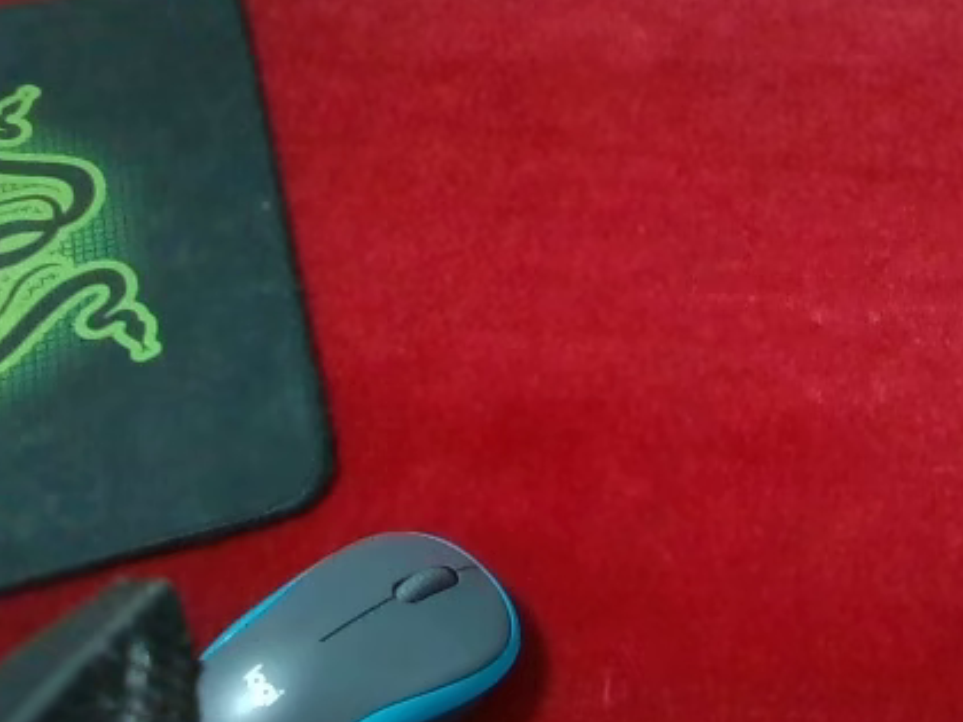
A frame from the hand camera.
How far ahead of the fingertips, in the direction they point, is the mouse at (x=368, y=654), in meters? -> 0.194 m.
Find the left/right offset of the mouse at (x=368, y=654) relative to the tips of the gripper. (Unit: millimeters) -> 76 mm to the left.
